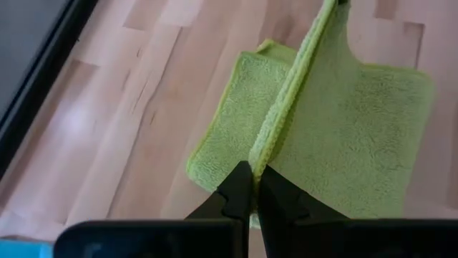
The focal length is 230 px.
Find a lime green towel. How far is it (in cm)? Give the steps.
Location: (322, 115)
Opposite edges: (228, 83), (421, 135)
Apparent size = √((421 − 228)² + (135 − 83)²) = 200 px
Actual size ≈ 15.9 cm
Distance = focal length × actual size / apparent size = 230 × 15.9 / 200 = 18.3 cm
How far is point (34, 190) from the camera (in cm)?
23.6
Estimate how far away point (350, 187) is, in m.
0.17
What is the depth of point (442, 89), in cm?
19.1
